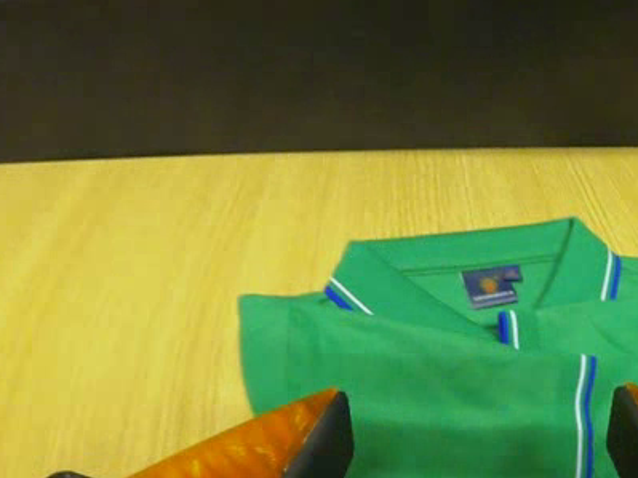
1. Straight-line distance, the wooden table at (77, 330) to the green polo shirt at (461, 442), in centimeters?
Approx. 23.3 centimeters.
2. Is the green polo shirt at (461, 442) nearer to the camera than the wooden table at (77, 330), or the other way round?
The green polo shirt.
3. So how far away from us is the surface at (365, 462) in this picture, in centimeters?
Approx. 20.8 centimeters.
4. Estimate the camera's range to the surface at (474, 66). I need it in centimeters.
Approx. 31.7 centimeters.
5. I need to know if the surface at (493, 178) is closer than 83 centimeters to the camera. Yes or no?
Yes.
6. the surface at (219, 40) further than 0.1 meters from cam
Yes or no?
Yes.
